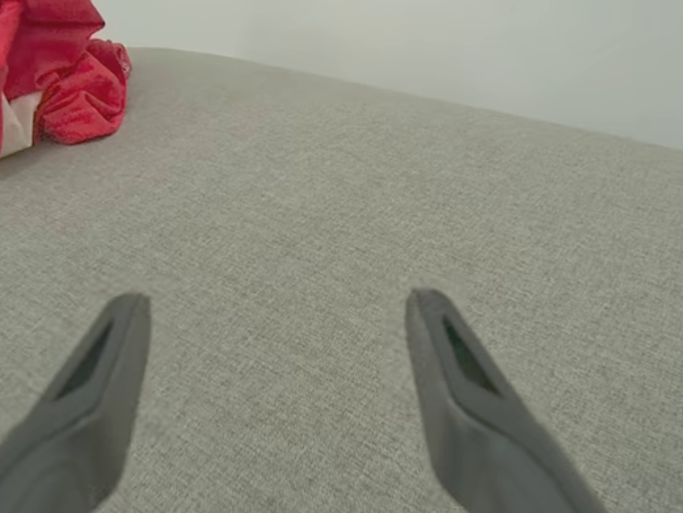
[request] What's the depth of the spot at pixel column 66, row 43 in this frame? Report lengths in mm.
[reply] 382 mm
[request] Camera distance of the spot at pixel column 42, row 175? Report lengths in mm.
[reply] 348 mm
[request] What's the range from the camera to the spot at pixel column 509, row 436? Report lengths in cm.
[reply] 8.0 cm
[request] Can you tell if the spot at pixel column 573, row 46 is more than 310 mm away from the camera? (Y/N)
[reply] Y
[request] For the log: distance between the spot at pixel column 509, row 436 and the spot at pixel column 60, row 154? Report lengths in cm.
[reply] 35.4 cm
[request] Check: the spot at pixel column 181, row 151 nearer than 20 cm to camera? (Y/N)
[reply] N
